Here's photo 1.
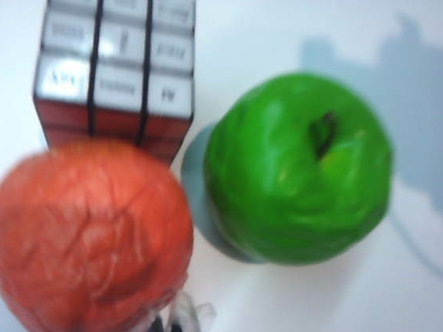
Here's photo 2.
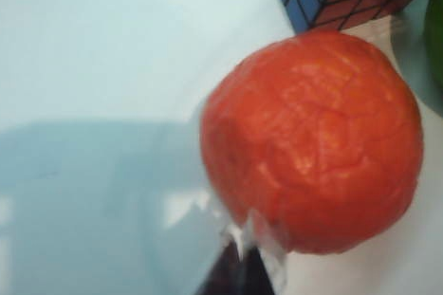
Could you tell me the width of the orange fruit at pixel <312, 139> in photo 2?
6.7 centimetres
